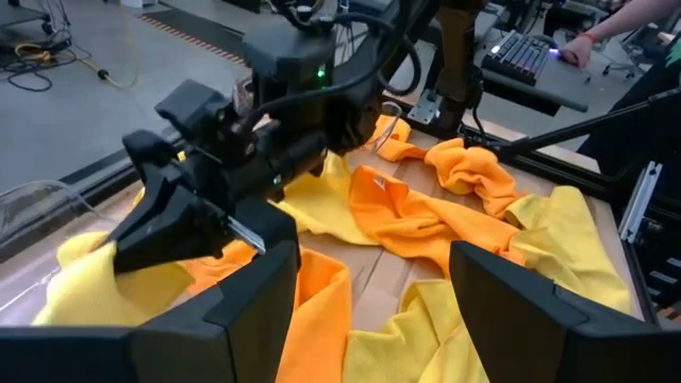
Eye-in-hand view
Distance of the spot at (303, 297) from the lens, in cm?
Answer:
Approx. 37.9 centimetres
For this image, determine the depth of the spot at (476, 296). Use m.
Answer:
Approx. 0.089 metres
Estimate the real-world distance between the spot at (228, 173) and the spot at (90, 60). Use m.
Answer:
Approx. 3.043 metres
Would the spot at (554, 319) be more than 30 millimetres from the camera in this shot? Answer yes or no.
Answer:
Yes
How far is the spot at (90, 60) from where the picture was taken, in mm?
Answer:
Approx. 2513 millimetres
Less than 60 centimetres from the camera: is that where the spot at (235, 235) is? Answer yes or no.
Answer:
Yes
